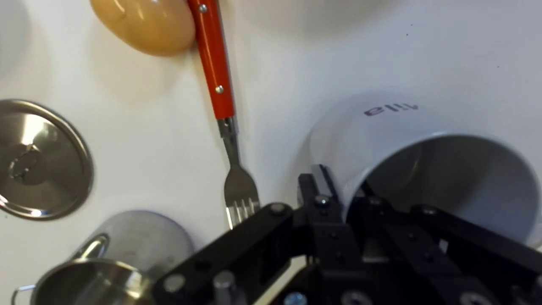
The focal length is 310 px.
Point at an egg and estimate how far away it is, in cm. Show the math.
Position in the image: (151, 23)
Edge pixels: (107, 28), (194, 28)
Apparent size = 194 - 107 = 87 px
True size ≈ 4.9 cm
Depth = focal length * true size / apparent size = 310 * 4.9 / 87 = 17.5 cm
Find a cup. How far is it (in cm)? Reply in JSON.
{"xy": [388, 144], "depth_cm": 13.4}
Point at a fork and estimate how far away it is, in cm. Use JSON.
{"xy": [239, 185], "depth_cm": 24.2}
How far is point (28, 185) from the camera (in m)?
0.246
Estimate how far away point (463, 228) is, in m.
0.111
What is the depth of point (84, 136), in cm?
23.5
